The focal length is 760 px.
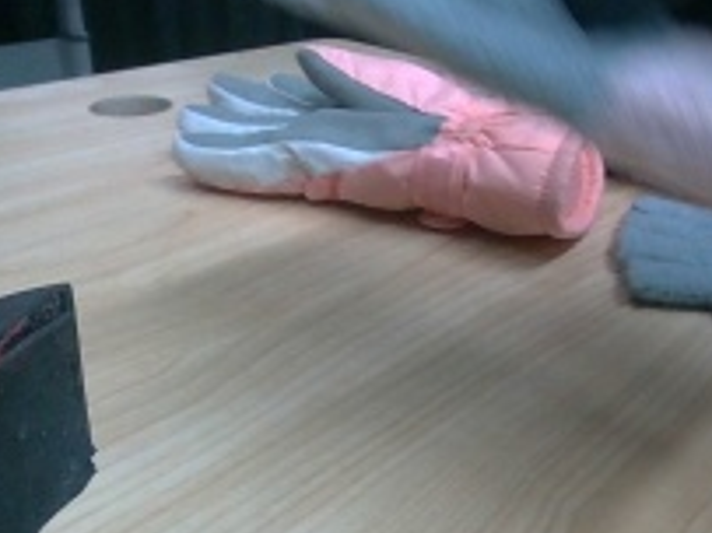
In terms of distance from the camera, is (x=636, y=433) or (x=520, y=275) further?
(x=520, y=275)

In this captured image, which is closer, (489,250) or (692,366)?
(692,366)

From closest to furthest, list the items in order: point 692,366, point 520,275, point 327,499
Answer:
1. point 327,499
2. point 692,366
3. point 520,275

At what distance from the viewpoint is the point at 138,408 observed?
214 mm

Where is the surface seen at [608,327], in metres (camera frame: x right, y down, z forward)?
(0.086, 0.021, 0.255)

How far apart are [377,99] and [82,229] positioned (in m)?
0.140

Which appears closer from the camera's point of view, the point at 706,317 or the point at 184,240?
the point at 706,317

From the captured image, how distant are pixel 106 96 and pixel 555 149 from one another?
323mm

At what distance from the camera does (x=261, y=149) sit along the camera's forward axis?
1.104 feet

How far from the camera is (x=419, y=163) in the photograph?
0.309 meters

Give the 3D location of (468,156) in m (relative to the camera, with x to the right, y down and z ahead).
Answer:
(0.044, -0.043, 0.301)

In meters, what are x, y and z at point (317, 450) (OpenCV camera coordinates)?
(-0.010, 0.048, 0.199)

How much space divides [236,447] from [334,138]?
0.545 feet

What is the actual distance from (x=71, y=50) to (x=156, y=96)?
827 millimetres

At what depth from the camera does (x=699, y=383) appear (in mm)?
227

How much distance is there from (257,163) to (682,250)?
0.179 metres

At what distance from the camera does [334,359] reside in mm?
236

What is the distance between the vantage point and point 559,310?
0.266 metres

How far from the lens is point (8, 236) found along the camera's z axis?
12.21 inches

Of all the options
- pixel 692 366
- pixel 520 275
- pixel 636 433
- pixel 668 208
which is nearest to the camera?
pixel 636 433

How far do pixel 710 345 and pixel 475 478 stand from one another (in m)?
0.106

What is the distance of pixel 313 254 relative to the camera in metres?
0.302

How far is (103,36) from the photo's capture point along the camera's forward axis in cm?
125.0
